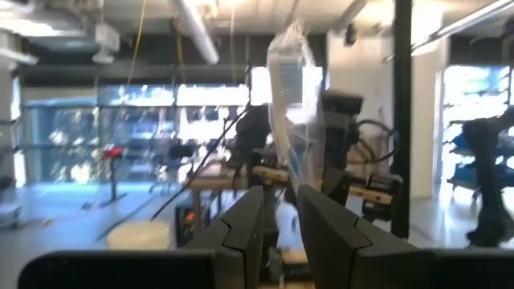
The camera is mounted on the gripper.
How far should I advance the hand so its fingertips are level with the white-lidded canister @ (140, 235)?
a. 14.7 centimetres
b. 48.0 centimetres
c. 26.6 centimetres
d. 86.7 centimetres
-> c
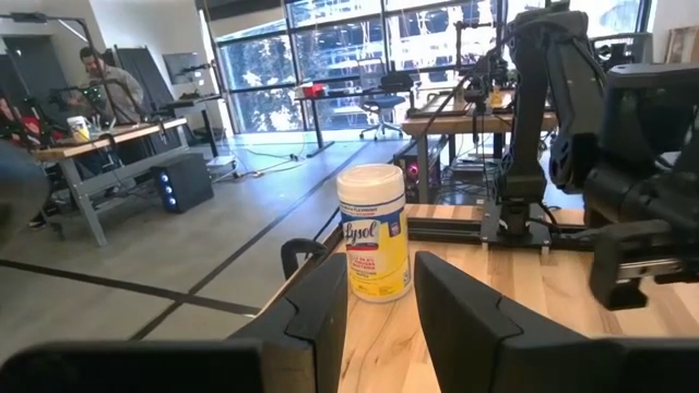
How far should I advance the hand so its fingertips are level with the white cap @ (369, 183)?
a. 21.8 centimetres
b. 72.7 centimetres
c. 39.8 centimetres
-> c
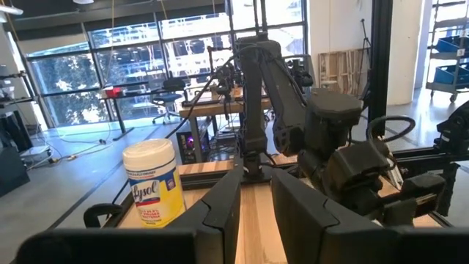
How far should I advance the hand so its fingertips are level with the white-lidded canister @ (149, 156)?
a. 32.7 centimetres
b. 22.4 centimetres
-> a
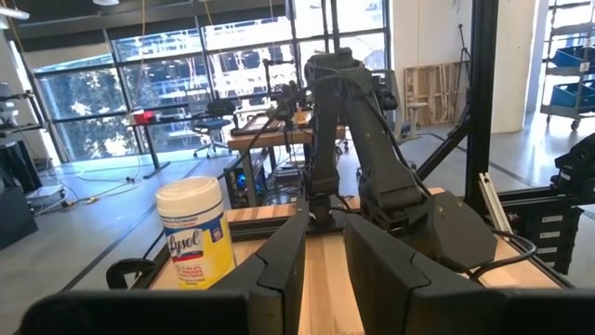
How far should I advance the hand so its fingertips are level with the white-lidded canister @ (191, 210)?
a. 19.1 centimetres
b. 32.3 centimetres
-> b
